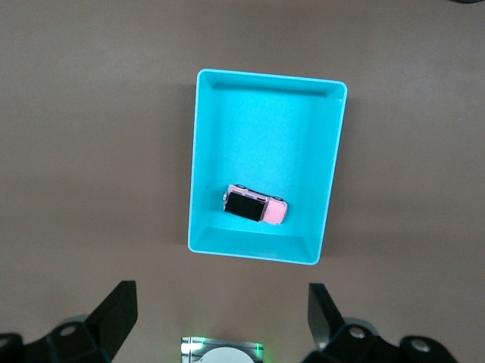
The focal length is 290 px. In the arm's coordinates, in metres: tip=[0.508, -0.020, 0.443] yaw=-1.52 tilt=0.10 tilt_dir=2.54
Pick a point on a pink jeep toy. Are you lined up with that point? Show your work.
Pink jeep toy: at (243, 202)
Spot straight below the gripper: (250, 169)
Offset right in the image ≈ -0.013 m
Offset up in the image ≈ -0.056 m
Image right, in the arm's axes = (cos(yaw), sin(yaw)) = (cos(-1.52), sin(-1.52)) = (0.051, -0.999)
Image up, in the arm's axes = (-sin(yaw), cos(yaw)) = (0.999, 0.051)
Move = offset right · image right + offset up · image up = -0.013 · (0.051, -0.999) + (-0.056) · (0.999, 0.051) = (-0.057, 0.010) m
Goal = tip + move = (0.508, -0.020) + (-0.057, 0.010) = (0.451, -0.010) m
Length of the move = √((-0.057)² + 0.010²) = 0.058 m
Lined up (within 0.02 m)? 0.058 ≥ 0.02, so no
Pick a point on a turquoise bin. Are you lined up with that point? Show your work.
Turquoise bin: at (267, 128)
Spot straight below the gripper: (250, 169)
Offset right in the image ≈ 0.033 m
Offset up in the image ≈ 0.080 m
Image right, in the arm's axes = (cos(yaw), sin(yaw)) = (cos(-1.52), sin(-1.52)) = (0.051, -0.999)
Image up, in the arm's axes = (-sin(yaw), cos(yaw)) = (0.999, 0.051)
Move = offset right · image right + offset up · image up = 0.033 · (0.051, -0.999) + 0.080 · (0.999, 0.051) = (0.082, -0.029) m
Goal = tip + move = (0.508, -0.020) + (0.082, -0.029) = (0.590, -0.049) m
Length of the move = √(0.082² + (-0.029)²) = 0.087 m
Lined up (within 0.02 m)? 0.087 ≥ 0.02, so no
